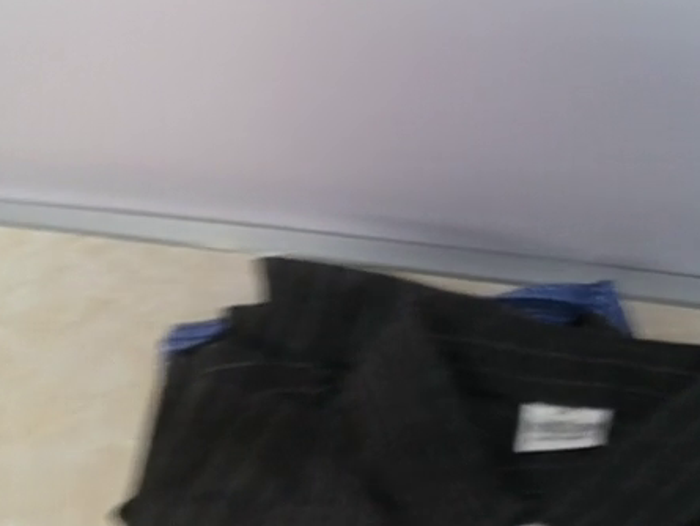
distance camera the spot at pixel 291,391
(A) 2473 millimeters
(B) 1248 millimeters
(C) 318 millimeters
(D) 630 millimeters
C
The spot at pixel 126,60: less than 170 millimeters from camera?
(A) No
(B) Yes
A
is the camera less than 200 millimeters away from the spot at pixel 439,140
(A) No
(B) Yes
A
Tell me the distance from the camera to the spot at pixel 469,279.
(A) 827 millimeters
(B) 497 millimeters
B
Is it more than 600 millimeters from the camera to the spot at pixel 125,68?
(A) Yes
(B) No
B
The spot at pixel 126,60 to the spot at pixel 430,104, how far?
(A) 793 millimeters
(B) 284 millimeters
(C) 170 millimeters
(D) 475 millimeters
C
Tell me how far into the scene the spot at pixel 430,104 sits, measured from the camera.
(A) 208 millimeters
(B) 900 millimeters
(C) 1874 millimeters
(D) 432 millimeters
D
Checking: how far is the spot at pixel 0,396 from my camera right now?
(A) 811 millimeters
(B) 426 millimeters
(C) 118 millimeters
(D) 224 millimeters
B
